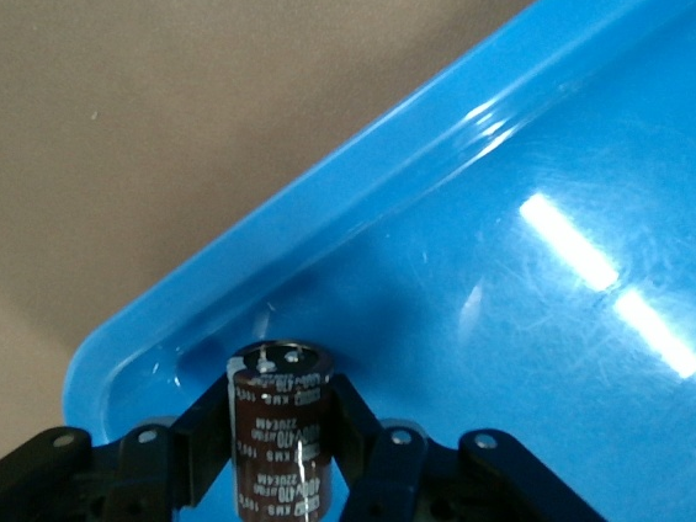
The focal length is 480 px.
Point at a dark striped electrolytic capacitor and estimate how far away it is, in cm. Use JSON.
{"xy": [279, 389], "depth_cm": 12.4}
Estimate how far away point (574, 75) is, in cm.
12.5
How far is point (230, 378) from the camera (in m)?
0.130
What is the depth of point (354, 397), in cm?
13.8
